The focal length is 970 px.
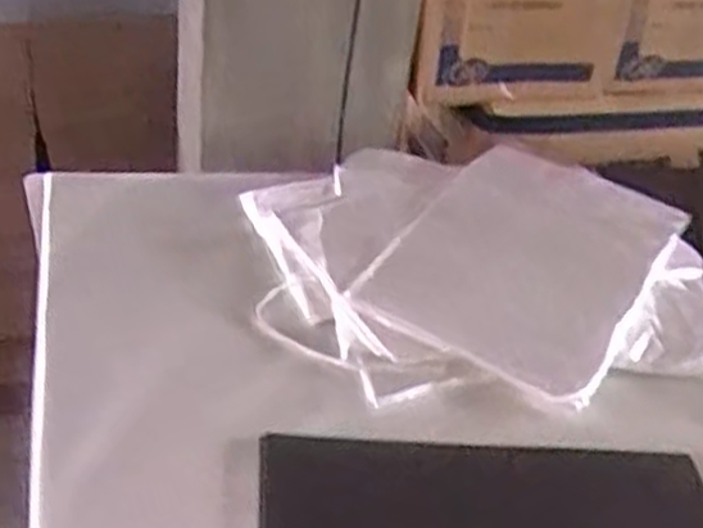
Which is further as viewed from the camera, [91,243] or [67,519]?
[91,243]

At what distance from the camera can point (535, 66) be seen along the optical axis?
1197mm

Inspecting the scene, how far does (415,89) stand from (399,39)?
0.068 metres

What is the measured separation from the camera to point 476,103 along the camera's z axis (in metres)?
1.225

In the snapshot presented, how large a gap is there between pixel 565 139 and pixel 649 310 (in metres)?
0.384

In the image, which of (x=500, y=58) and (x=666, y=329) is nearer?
(x=666, y=329)

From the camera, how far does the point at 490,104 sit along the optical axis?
121.9 cm

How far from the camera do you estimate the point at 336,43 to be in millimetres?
1103

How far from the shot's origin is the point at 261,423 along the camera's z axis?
80.3 centimetres

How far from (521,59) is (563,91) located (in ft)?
0.297

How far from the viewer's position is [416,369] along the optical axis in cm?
86.9

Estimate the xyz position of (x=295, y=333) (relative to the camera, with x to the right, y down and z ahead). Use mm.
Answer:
(-52, 64, 902)

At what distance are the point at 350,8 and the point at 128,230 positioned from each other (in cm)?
35.3

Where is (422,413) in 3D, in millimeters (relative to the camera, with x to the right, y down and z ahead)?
(62, 129, 840)

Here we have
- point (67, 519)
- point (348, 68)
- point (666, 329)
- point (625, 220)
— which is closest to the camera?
point (67, 519)

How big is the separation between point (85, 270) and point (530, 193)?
0.518 metres

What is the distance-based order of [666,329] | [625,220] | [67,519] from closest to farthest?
[67,519], [666,329], [625,220]

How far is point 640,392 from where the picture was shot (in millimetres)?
871

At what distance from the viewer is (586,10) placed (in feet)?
3.795

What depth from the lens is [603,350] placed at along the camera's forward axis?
88.7cm

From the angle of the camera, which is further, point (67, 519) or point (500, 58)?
point (500, 58)

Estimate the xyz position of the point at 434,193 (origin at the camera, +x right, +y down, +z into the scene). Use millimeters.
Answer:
(87, -74, 1025)

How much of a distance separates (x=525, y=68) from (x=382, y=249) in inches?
14.67
